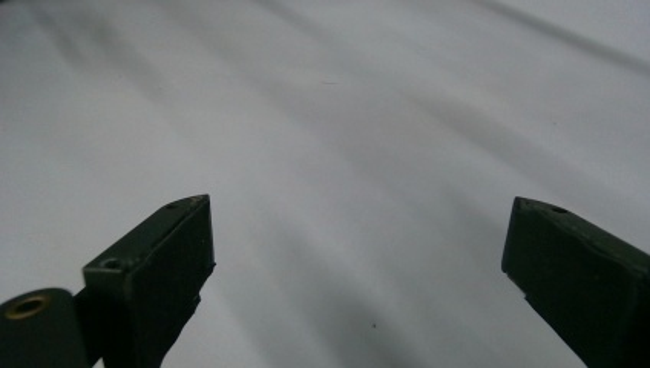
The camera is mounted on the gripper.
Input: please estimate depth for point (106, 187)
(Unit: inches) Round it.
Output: Its depth is about 7 in.
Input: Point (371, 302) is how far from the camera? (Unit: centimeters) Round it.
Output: Point (371, 302) sits about 13 cm away.
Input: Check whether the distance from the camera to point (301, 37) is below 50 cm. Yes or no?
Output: Yes
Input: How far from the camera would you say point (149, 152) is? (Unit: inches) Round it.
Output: It's about 7 in away.
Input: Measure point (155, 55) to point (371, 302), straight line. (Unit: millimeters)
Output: I get 209 mm.
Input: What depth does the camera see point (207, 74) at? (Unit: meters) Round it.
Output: Close to 0.21 m.
